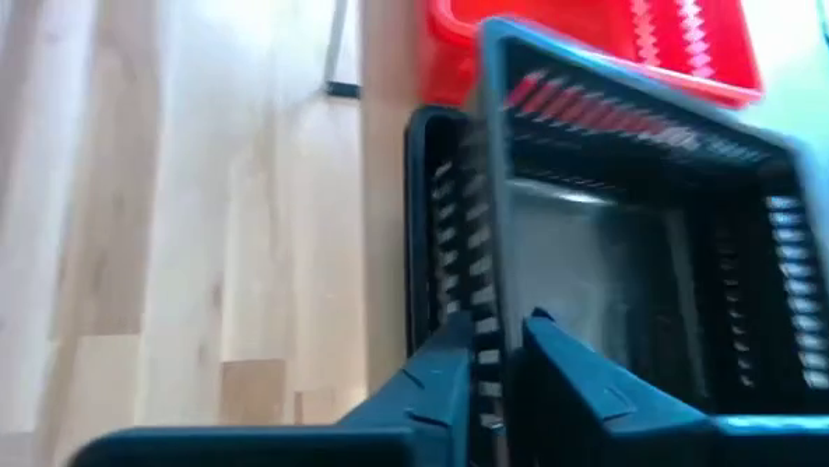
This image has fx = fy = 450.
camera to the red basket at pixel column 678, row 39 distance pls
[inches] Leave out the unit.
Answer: 10.5
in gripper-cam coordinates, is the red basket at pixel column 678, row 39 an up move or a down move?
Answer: up
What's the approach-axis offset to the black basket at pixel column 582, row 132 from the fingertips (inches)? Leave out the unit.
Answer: 2.1
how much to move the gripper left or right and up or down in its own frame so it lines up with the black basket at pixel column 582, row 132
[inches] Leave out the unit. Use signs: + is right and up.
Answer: 1.2, 1.6
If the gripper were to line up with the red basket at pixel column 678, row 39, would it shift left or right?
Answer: right
